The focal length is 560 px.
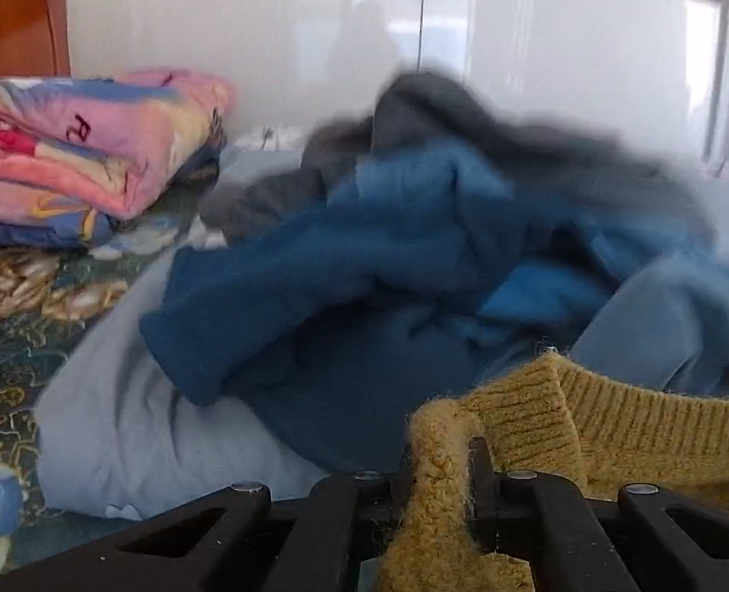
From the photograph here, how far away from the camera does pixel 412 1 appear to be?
4.762 feet

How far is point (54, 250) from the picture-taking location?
73.4cm

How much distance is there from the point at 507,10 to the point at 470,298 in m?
1.464

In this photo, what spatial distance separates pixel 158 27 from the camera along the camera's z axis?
4.659 ft

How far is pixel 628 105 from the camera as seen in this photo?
1.600 m

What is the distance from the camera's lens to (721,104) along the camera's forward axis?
9.309 feet

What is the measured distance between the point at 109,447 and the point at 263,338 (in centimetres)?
11.2

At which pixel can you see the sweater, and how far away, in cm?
(671, 434), 16.5 cm

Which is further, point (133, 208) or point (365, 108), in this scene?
point (365, 108)

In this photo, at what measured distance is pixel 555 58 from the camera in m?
1.534

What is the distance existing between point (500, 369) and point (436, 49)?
1425mm

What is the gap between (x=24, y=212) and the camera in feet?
2.342

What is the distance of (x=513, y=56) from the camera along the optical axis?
60.26 inches

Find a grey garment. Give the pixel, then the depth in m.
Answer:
(485, 144), 0.353 m

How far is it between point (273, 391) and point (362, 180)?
0.156 metres

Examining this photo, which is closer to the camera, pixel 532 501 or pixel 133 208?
pixel 532 501

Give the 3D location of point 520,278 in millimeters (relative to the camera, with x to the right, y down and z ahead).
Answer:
(98, -11, 343)

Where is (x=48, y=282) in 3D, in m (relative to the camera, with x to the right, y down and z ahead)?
(-0.420, -0.020, 0.645)

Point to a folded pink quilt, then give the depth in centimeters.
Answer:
(75, 158), 74.4 centimeters

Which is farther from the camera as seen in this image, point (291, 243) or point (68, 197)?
point (68, 197)

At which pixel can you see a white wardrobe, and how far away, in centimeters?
[373, 2], 144.7 centimeters
